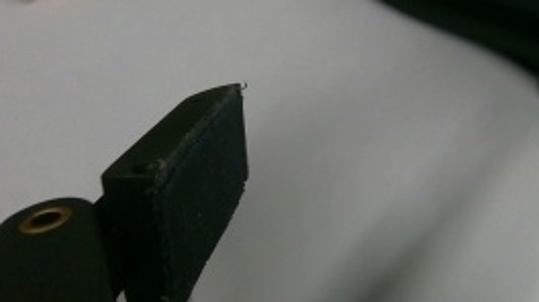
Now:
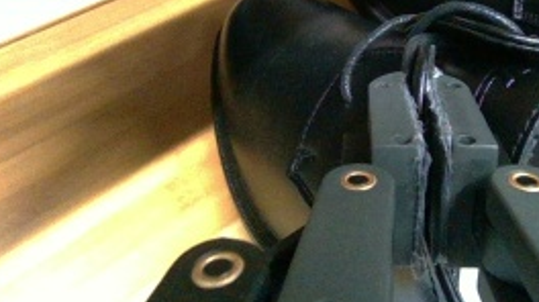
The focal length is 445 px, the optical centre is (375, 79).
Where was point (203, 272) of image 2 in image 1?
on the gripper
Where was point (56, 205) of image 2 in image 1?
out of view
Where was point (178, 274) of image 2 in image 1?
on the gripper
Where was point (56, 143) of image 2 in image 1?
out of view
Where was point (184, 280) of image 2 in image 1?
on the gripper
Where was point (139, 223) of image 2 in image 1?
out of view
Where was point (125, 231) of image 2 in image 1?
out of view
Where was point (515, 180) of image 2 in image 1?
out of view
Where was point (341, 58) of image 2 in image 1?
out of view
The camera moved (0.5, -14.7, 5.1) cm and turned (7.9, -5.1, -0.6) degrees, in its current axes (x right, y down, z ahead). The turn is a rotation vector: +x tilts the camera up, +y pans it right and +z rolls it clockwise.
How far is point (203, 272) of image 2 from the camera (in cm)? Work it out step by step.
Same point in image 1: it moves with the camera, so can't triangulate
Depth ≈ 5.5 cm
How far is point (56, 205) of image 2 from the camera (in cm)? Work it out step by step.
Same point in image 1: out of view, so can't triangulate
Depth ≈ 21.0 cm
